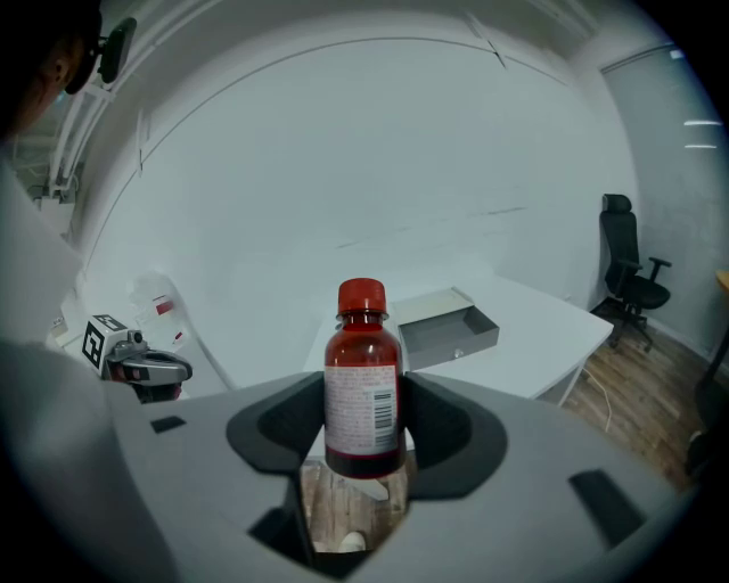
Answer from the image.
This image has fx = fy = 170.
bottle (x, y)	column 365, row 393
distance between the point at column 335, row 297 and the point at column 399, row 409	66 cm.
